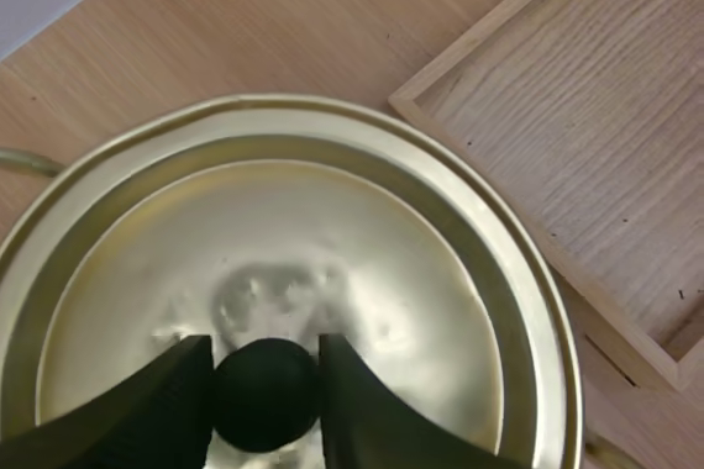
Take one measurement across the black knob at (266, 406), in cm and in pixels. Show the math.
Actual size ≈ 2.7 cm
Edge pixels: (266, 338), (266, 453)
Size in pixels = 453 - 338 = 115 px
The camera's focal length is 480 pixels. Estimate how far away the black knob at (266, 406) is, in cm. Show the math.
Distance from the camera = focal length × actual size / size in pixels = 480 × 2.7 / 115 = 11.3 cm
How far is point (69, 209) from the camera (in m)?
0.139
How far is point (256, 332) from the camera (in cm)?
13.3
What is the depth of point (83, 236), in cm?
14.1
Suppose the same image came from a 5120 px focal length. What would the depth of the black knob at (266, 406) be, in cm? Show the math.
Distance from the camera = focal length × actual size / size in pixels = 5120 × 2.7 / 115 = 120.2 cm
